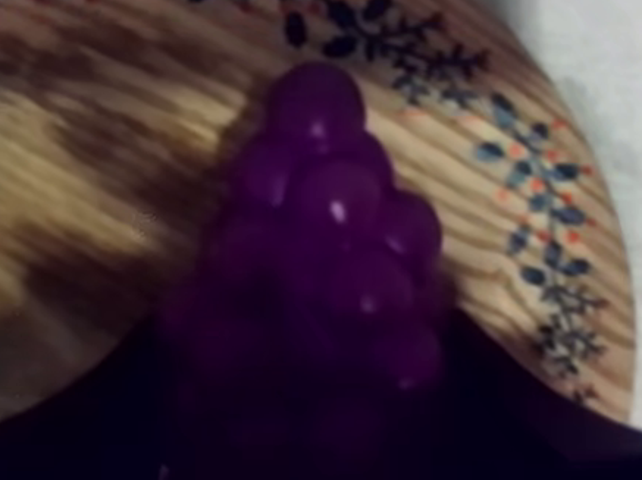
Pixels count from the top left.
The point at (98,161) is 0.0 cm above the table.
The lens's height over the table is 13.2 cm.
